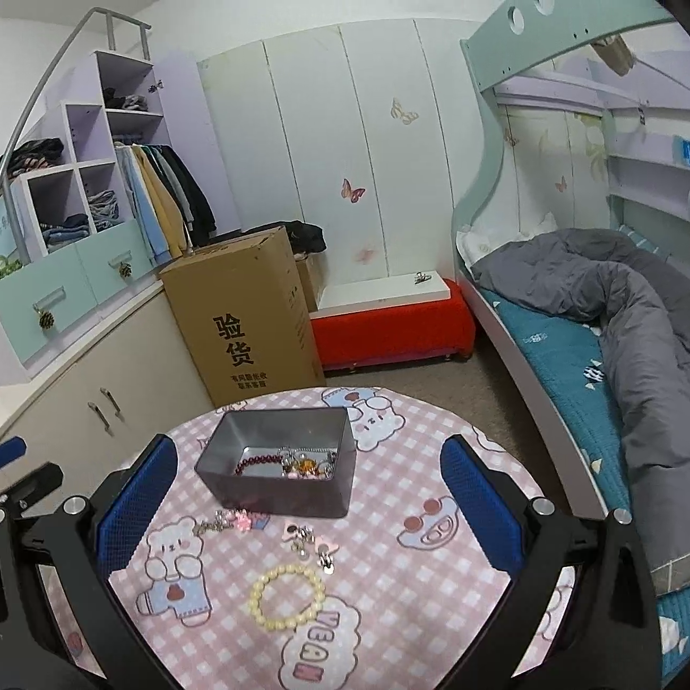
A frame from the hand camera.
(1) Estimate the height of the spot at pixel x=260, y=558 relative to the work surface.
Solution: About 0.0 centimeters
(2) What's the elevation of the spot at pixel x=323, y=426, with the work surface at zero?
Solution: About 3.9 centimeters
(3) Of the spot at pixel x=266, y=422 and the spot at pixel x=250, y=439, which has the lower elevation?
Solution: The spot at pixel x=250, y=439
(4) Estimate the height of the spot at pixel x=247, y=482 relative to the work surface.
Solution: About 5.6 centimeters
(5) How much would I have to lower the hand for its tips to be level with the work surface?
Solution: About 19.3 centimeters
